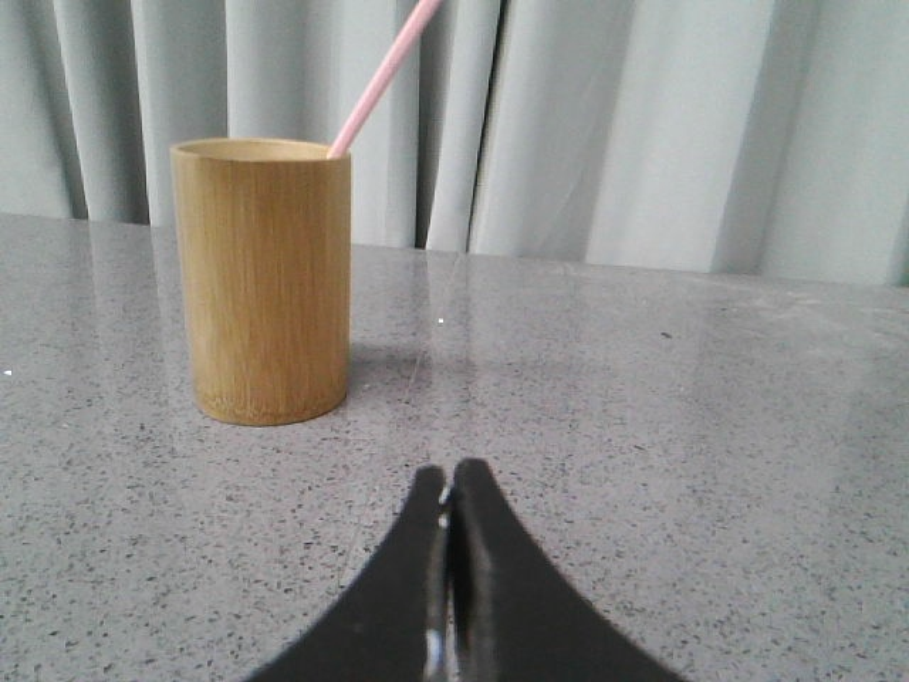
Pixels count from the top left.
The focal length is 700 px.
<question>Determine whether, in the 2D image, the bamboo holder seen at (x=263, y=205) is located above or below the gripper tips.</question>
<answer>In the 2D image, the bamboo holder seen at (x=263, y=205) is above the gripper tips.</answer>
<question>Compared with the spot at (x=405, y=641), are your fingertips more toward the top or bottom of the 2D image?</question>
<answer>The fingertips are closer to the top edge than the spot at (x=405, y=641).</answer>
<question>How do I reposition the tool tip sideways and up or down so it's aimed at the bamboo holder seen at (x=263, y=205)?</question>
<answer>Correction is 8.5 cm to the left and 1.3 cm up.</answer>
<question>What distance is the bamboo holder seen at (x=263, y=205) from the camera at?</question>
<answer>Depth: 30.3 cm.</answer>
